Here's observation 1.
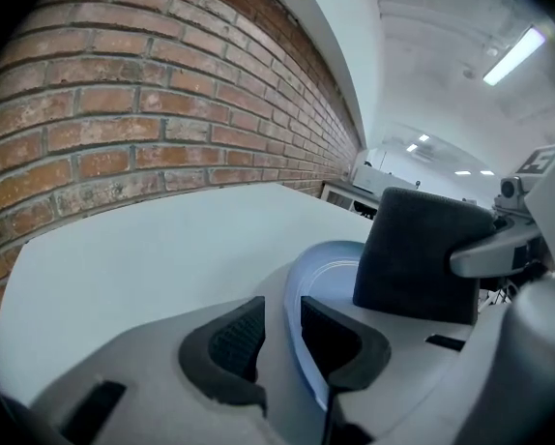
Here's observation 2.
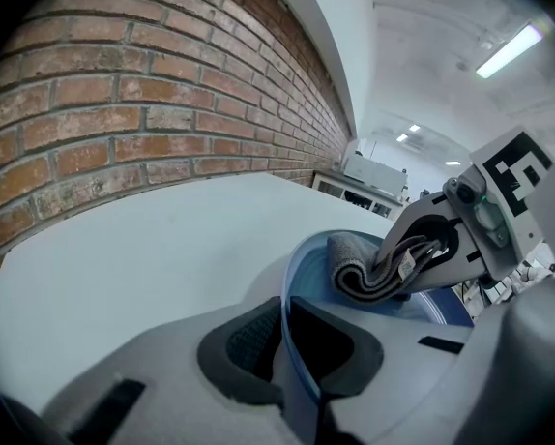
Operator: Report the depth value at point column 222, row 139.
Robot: approximately 391 mm
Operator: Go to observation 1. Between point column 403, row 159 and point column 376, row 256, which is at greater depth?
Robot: point column 403, row 159
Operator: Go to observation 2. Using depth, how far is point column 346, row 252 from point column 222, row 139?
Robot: approximately 442 mm
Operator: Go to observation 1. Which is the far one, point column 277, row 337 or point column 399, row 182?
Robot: point column 399, row 182
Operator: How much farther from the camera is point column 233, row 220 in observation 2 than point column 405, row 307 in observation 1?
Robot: 139 mm
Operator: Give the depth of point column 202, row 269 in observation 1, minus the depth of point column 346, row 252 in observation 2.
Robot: 35 mm
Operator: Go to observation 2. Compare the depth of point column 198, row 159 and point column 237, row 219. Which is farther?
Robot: point column 198, row 159
